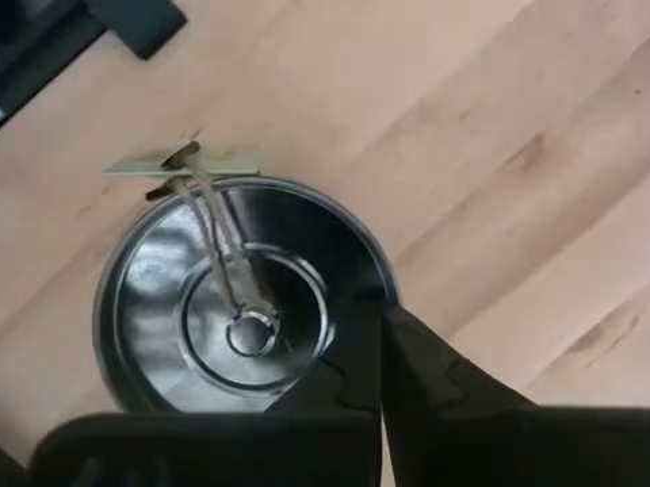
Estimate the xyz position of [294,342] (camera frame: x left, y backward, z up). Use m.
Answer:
(0.008, -0.120, -0.027)

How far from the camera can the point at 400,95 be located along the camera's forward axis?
0.191 metres

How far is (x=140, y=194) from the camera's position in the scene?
0.625ft

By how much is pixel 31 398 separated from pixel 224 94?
6.30 inches

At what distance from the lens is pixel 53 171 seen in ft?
0.614

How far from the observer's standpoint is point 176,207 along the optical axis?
123 mm

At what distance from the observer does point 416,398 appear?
0.070 metres

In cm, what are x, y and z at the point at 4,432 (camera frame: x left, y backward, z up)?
(14.4, -20.0, -8.5)

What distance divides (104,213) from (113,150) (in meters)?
0.027

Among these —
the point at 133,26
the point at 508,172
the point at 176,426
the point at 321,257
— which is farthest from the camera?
the point at 508,172

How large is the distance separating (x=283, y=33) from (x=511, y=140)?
11.0cm

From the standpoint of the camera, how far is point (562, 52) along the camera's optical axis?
19.3 centimetres

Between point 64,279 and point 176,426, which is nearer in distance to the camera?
point 176,426

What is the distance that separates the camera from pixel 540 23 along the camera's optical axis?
7.50 inches

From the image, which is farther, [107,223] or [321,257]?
[107,223]

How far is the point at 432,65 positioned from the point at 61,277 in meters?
0.186

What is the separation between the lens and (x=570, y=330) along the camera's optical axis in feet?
0.693
